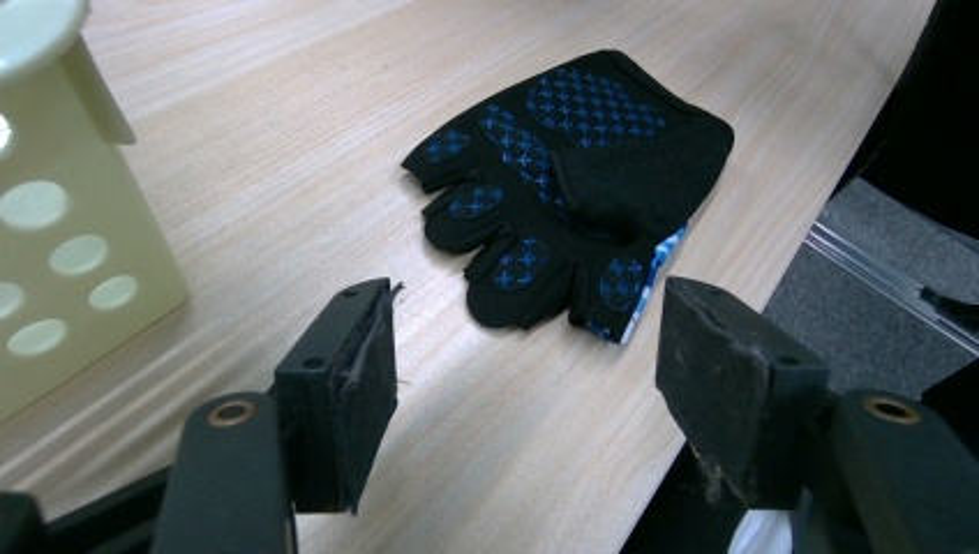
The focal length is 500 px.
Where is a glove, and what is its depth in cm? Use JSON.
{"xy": [576, 165], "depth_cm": 16.5}
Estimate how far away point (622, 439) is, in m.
0.134
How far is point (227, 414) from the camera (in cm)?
6.5
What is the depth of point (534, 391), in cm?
13.7
